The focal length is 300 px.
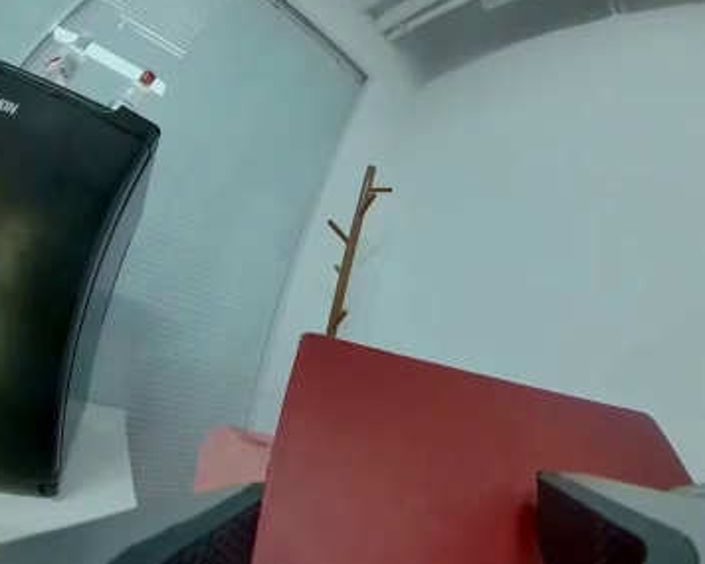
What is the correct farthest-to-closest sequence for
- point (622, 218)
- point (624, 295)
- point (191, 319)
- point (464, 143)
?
point (464, 143), point (191, 319), point (622, 218), point (624, 295)

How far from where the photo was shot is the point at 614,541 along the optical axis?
0.040 meters

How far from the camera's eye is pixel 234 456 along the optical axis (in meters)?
0.415

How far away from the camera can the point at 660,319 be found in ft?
1.384

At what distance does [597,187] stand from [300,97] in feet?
3.579

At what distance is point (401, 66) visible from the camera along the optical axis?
59.12 inches

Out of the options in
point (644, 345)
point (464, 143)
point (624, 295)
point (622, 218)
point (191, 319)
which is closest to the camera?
point (644, 345)

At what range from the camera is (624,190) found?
0.574m

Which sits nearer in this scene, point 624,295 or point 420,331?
point 624,295

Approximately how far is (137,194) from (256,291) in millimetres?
608

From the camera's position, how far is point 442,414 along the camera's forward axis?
4.17 inches

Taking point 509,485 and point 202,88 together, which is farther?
point 202,88

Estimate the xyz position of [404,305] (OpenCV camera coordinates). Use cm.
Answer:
(17.5, 7.8, 98.7)

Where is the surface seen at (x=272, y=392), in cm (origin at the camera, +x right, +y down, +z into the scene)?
(-27.6, 36.3, 95.2)

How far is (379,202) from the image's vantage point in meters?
1.344

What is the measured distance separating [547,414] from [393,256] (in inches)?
40.52

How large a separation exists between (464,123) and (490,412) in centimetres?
132.1

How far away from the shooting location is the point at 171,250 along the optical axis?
2.747 ft

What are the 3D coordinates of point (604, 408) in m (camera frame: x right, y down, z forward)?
(0.149, 0.072, 0.128)

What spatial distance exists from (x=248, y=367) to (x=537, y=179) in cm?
109.3

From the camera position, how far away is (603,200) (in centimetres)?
61.2

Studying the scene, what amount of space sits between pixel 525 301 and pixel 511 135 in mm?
642

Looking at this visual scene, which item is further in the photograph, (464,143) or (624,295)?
(464,143)
